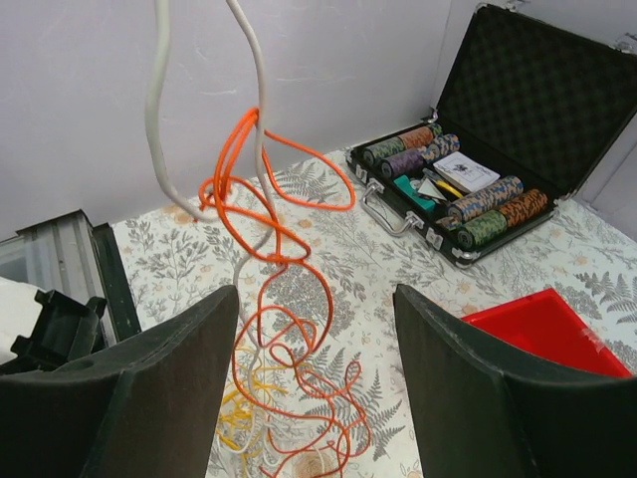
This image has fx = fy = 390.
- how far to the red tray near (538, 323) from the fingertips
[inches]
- around 15.8 inches
